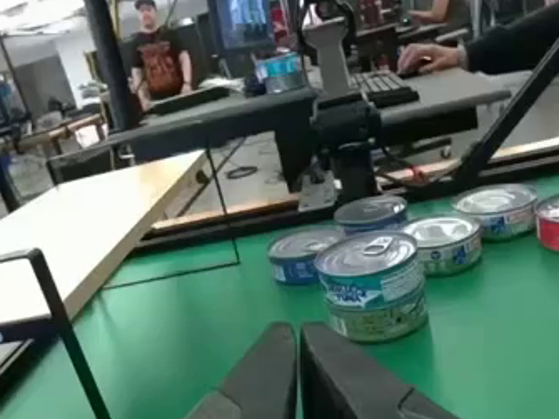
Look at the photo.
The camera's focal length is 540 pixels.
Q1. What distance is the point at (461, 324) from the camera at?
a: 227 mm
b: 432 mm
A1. b: 432 mm

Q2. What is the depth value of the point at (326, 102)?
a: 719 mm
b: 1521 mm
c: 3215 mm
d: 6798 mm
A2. a: 719 mm

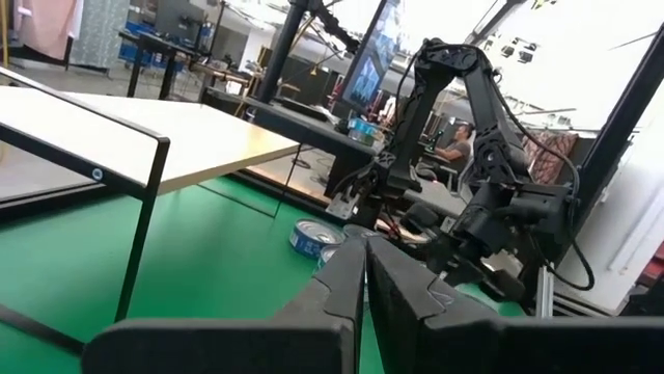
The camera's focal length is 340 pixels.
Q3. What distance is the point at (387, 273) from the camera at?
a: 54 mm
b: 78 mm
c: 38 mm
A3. b: 78 mm

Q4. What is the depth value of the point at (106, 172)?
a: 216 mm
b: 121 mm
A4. a: 216 mm

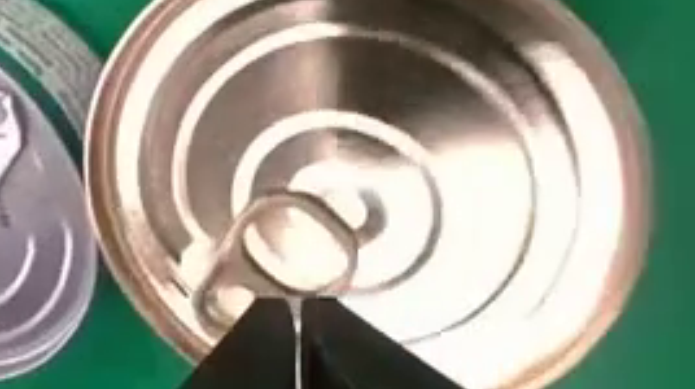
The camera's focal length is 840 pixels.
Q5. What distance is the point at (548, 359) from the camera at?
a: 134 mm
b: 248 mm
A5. a: 134 mm

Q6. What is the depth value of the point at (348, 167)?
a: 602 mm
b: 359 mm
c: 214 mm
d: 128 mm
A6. d: 128 mm

